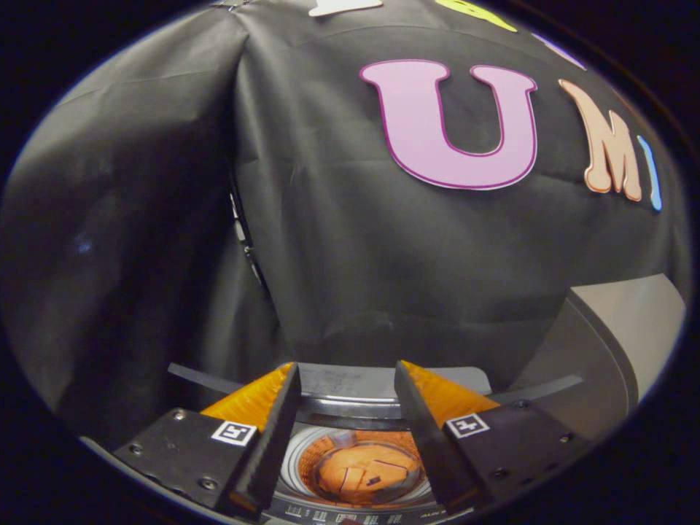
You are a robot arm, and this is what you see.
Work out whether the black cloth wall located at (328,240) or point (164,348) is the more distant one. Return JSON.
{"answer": "black cloth wall located at (328,240)"}
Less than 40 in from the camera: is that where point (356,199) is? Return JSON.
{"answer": true}
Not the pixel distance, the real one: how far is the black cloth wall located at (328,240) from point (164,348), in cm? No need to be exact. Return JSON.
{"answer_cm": 36}
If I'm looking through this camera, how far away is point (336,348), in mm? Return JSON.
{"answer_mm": 539}
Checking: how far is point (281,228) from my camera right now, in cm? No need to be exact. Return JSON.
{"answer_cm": 38}
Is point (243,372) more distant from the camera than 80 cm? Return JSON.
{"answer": false}
